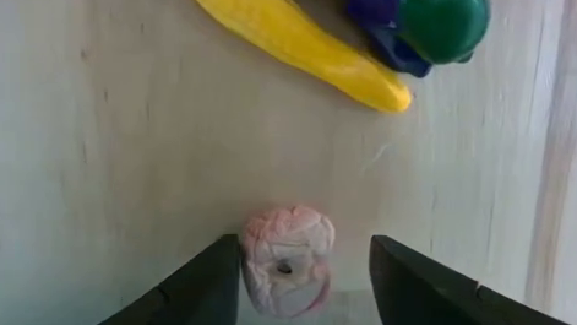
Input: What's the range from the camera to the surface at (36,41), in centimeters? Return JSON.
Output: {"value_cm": 10.1}
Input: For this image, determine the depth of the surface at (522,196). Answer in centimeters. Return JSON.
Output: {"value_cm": 12.9}
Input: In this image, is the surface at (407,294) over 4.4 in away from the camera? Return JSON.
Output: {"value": false}
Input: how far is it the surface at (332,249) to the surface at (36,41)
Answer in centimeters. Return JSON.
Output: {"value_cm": 9.9}
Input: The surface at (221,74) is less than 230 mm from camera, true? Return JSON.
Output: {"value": true}
